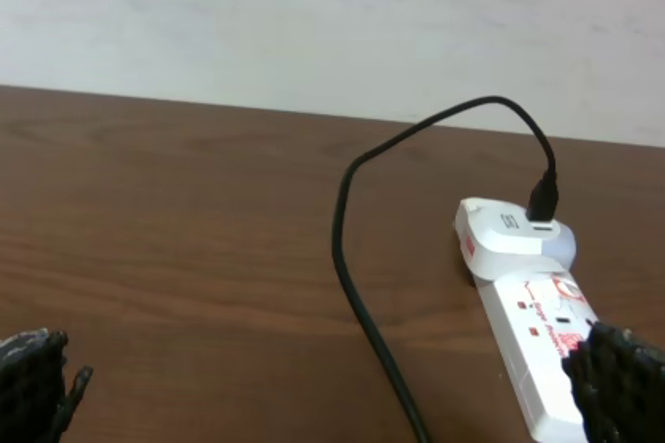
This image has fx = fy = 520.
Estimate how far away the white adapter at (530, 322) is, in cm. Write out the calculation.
True size ≈ 6.3 cm
Edges: (495, 336), (586, 302)
Apparent size = √((586 − 495)² + (336 − 302)²) = 97 px
Distance from the camera = focal length × true size ÷ apparent size = 520 × 6.3 ÷ 97 = 33.8 cm
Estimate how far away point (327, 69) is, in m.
0.579
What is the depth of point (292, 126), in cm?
57.7
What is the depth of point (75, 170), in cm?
46.0
